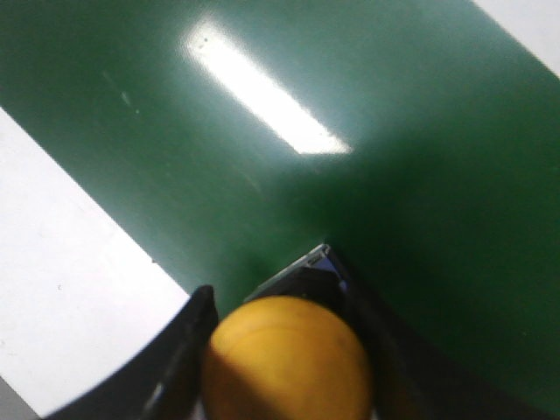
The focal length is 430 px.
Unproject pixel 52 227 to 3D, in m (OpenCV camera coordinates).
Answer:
(-0.134, 0.016, 0.258)

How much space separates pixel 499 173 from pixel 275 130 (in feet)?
0.262

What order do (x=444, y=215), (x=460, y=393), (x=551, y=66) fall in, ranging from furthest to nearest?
1. (x=551, y=66)
2. (x=444, y=215)
3. (x=460, y=393)

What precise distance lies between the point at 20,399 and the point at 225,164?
0.218 meters

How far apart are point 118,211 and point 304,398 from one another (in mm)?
120

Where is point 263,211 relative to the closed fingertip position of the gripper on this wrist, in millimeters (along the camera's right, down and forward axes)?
(-8, -28, 48)

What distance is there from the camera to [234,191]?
0.546 feet

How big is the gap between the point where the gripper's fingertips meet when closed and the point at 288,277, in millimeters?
21

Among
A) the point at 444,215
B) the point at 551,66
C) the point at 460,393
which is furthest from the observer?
the point at 551,66

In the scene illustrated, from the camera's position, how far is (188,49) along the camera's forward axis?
0.545ft

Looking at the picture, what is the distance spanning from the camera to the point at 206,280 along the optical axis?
0.170 metres

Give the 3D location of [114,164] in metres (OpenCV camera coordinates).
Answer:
(-0.066, -0.014, 0.174)

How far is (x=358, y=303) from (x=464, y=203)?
7.4 cm

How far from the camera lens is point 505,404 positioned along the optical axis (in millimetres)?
63

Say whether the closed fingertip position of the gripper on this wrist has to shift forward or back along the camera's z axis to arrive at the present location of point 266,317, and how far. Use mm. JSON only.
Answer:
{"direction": "back", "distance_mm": 28}

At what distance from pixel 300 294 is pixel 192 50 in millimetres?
106

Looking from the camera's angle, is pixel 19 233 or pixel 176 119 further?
pixel 19 233

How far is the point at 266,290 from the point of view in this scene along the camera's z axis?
13.9 cm

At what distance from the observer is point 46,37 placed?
0.176m

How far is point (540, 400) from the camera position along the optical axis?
0.500ft

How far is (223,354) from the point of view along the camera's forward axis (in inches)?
3.41

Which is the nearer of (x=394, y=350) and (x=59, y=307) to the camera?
(x=394, y=350)

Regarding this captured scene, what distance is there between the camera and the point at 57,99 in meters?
0.177

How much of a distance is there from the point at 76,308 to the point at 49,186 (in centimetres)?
7.4

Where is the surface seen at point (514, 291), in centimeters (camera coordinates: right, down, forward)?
(8.2, 3.2, 15.1)

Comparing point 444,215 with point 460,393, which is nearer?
point 460,393

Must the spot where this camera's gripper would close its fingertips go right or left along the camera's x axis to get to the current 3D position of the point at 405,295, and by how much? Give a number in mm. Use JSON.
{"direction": "right", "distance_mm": 44}
